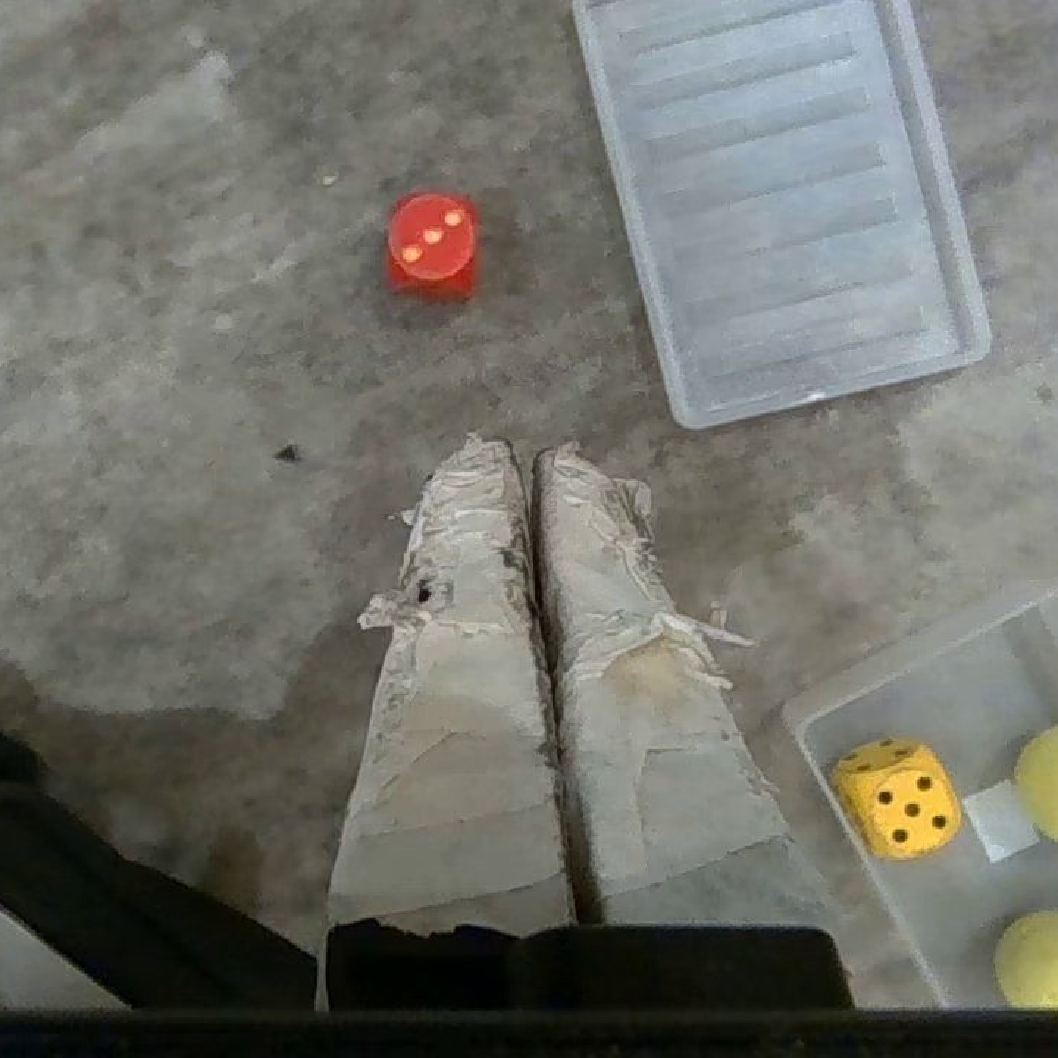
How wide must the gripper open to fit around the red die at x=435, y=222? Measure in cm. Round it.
Around 5 centimeters, I'd say.
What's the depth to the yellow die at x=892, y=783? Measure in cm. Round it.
Close to 49 centimeters.
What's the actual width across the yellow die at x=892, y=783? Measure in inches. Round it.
Something like 2 inches.
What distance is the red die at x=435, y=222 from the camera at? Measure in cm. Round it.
Estimated at 51 centimeters.
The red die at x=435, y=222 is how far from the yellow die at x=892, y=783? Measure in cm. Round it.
39 centimeters
